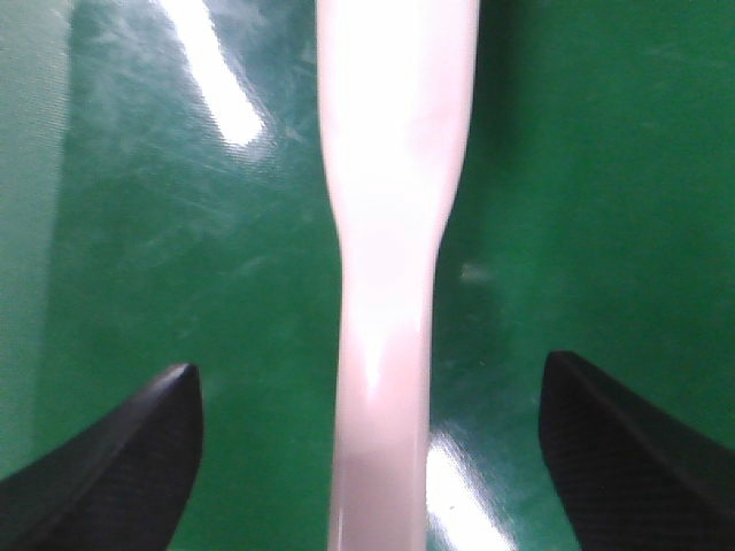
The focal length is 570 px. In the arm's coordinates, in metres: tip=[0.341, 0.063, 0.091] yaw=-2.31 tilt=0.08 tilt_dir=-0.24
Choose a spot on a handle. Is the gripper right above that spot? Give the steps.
Handle: pixel (384, 287)
Where the gripper would land: (372, 357)
Gap right in the picture ≈ 0.002 m
Gap up in the picture ≈ 0.017 m
Picture right, in the arm's axes = (cos(yaw), sin(yaw)) = (cos(-2.31), sin(-2.31)) = (-0.674, -0.739)
Picture up, in the arm's axes = (-sin(yaw), cos(yaw)) = (0.739, -0.674)
Move = gap right × picture right + gap up × picture up = 0.002 × (-0.674, -0.739) + 0.017 × (0.739, -0.674) = (0.011, -0.013) m
Target = tip + move = (0.341, 0.063) + (0.011, -0.013) = (0.352, 0.050) m
Distance to move = √(0.011² + (-0.013)²) = 0.017 m
Lined up (within 0.02 m)? 0.017 < 0.02, so yes
